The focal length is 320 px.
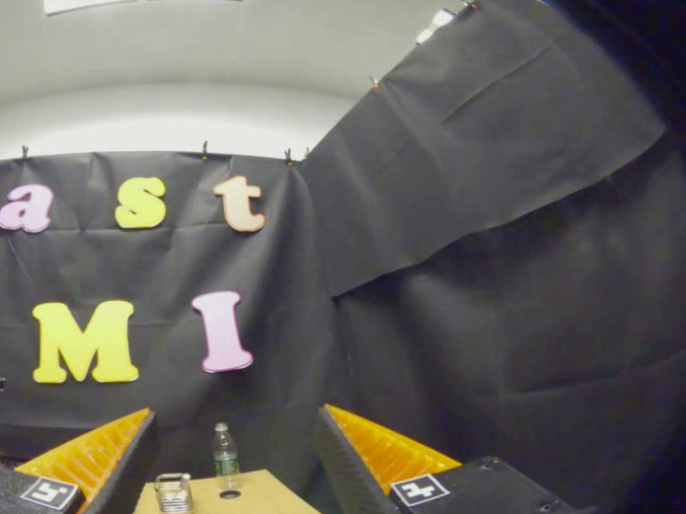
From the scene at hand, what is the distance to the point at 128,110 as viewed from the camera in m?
1.19

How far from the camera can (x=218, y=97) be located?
1.57 m

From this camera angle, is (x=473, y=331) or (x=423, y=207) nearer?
(x=473, y=331)

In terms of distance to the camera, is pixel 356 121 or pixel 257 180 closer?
pixel 356 121

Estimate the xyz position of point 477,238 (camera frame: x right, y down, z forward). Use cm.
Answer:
(36.2, -6.2, 79.1)

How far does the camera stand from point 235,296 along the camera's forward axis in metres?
1.07

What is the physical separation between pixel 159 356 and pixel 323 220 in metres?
0.89

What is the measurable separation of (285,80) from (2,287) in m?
2.12

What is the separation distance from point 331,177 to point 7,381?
150.3cm

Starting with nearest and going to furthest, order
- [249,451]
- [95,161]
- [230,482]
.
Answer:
[230,482] → [249,451] → [95,161]

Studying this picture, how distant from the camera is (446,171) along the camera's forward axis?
0.85m

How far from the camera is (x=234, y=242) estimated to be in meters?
1.18

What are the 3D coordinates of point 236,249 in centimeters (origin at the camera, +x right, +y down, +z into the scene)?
(-40.6, -3.8, 117.1)

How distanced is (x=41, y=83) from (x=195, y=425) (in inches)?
93.06

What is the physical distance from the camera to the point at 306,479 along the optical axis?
0.91m

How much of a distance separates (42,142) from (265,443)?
172.4 cm

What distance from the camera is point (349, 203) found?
1.21 metres

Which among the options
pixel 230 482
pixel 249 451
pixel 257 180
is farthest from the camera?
pixel 257 180

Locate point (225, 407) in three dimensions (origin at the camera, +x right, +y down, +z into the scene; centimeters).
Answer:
(-35.3, 56.2, 87.6)

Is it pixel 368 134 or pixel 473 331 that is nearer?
pixel 473 331

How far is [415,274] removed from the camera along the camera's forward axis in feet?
3.13

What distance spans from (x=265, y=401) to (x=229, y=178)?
1051mm

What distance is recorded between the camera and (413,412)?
892mm
